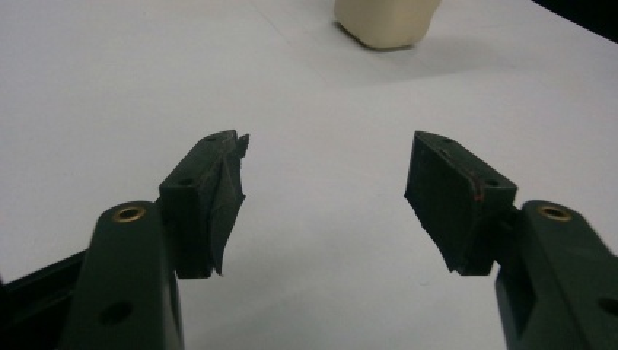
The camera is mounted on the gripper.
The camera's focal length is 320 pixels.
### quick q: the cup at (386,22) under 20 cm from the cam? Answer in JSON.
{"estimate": false}

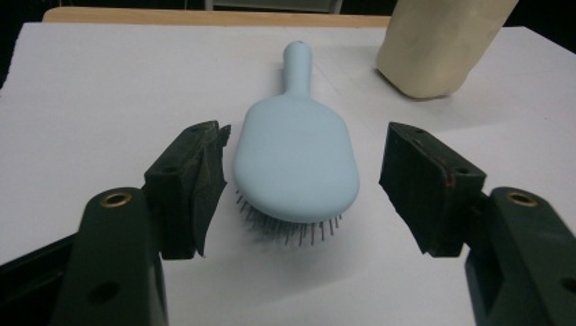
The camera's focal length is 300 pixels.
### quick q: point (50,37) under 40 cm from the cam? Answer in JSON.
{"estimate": true}

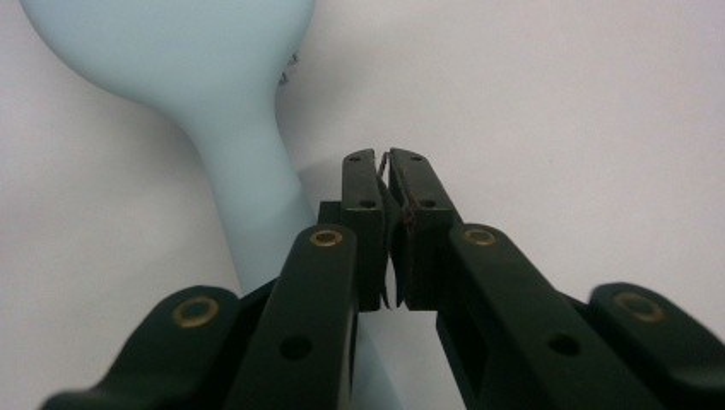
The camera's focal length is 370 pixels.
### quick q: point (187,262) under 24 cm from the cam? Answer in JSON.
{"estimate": true}

